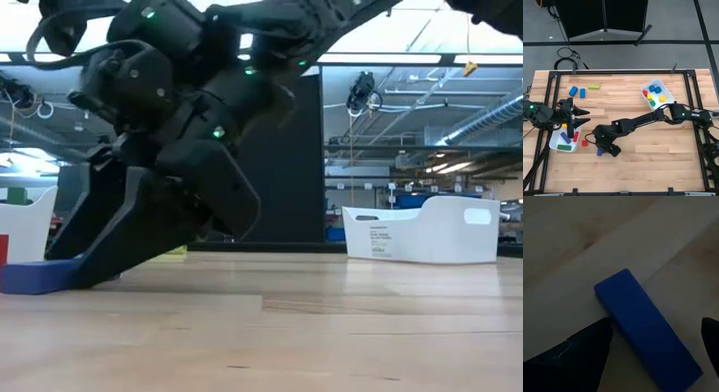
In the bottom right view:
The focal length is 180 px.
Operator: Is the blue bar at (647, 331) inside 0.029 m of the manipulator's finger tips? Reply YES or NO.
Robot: YES
